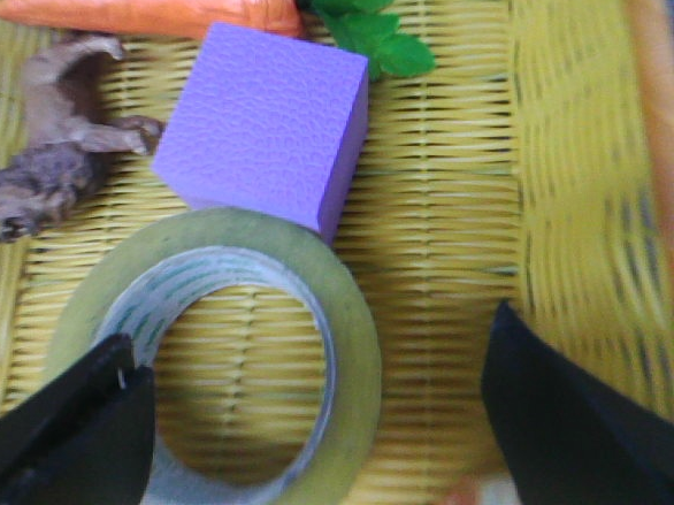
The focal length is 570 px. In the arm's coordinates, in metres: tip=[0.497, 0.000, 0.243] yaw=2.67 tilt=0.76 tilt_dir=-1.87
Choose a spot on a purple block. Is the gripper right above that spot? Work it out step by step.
Purple block: pixel (266, 131)
Where the gripper would land: (351, 395)
Gap right in the picture ~ -0.023 m
Gap up in the picture ~ 0.084 m
Picture right, in the arm's axes = (cos(yaw), sin(yaw)) = (cos(2.67), sin(2.67)) = (-0.891, 0.454)
Picture up, in the arm's axes = (-sin(yaw), cos(yaw)) = (-0.454, -0.891)
Move = gap right * picture right + gap up * picture up = -0.023 * (-0.891, 0.454) + 0.084 * (-0.454, -0.891) = (-0.018, -0.085) m
New position = tip + move = (0.497, 0.000) + (-0.018, -0.085) = (0.479, -0.085) m
Distance to move = sqrt((-0.018)**2 + (-0.085)**2) = 0.087 m
Lined up (within 0.02 m)? 0.087 >= 0.02, so no
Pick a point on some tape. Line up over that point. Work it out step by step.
Tape: pixel (192, 254)
Where the gripper would land: (351, 395)
Gap right in the picture ~ -0.054 m
Gap up in the picture ~ 0.049 m
Picture right, in the arm's axes = (cos(yaw), sin(yaw)) = (cos(2.67), sin(2.67)) = (-0.891, 0.454)
Picture up, in the arm's axes = (-sin(yaw), cos(yaw)) = (-0.454, -0.891)
Move = gap right * picture right + gap up * picture up = -0.054 * (-0.891, 0.454) + 0.049 * (-0.454, -0.891) = (0.026, -0.068) m
New position = tip + move = (0.497, 0.000) + (0.026, -0.068) = (0.523, -0.068) m
Distance to move = sqrt(0.026**2 + (-0.068)**2) = 0.073 m
Lined up already (within 0.02 m)? 0.073 >= 0.02, so no
